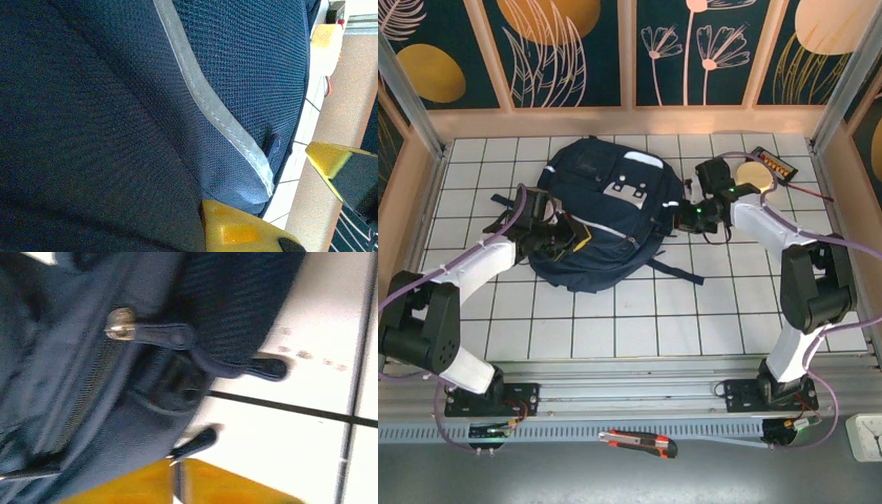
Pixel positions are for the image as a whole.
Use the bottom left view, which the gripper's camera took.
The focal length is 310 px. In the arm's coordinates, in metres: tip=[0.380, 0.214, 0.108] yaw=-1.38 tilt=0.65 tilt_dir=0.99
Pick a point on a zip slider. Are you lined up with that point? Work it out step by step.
Zip slider: pixel (122, 323)
Going straight down, the gripper lands at: (255, 416)
Error right in the image ≈ -0.036 m
Error up in the image ≈ 0.051 m
Image right, in the arm's axes = (cos(yaw), sin(yaw)) = (cos(-1.38), sin(-1.38)) = (0.190, -0.982)
Image up, in the arm's axes = (-sin(yaw), cos(yaw)) = (0.982, 0.190)
Move = error right × image right + error up × image up = -0.036 × (0.190, -0.982) + 0.051 × (0.982, 0.190) = (0.043, 0.045) m
Target = tip + move = (0.380, 0.214) + (0.043, 0.045) = (0.423, 0.259) m
Length of the move = √(0.043² + 0.045²) = 0.062 m
Lined up (within 0.02 m)? 0.062 ≥ 0.02, so no
